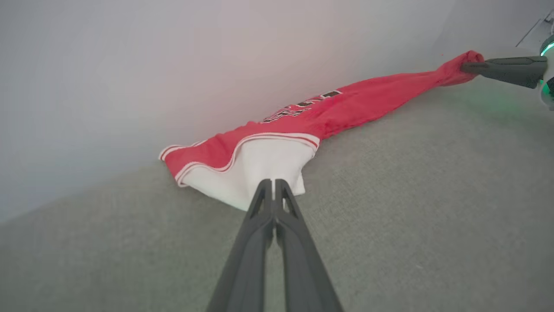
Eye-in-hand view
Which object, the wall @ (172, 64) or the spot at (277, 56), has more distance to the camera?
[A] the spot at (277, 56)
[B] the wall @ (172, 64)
A
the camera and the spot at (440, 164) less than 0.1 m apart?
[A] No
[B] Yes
A
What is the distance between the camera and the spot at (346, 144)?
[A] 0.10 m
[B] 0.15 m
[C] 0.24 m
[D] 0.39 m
C
